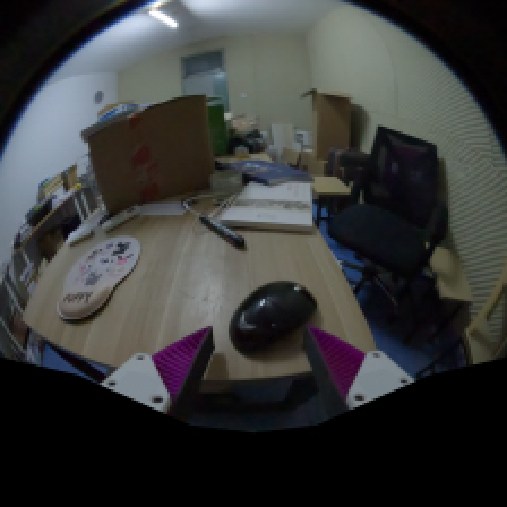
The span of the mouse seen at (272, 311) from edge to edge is 4.9 cm.
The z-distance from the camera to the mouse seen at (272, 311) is 18.5 cm.
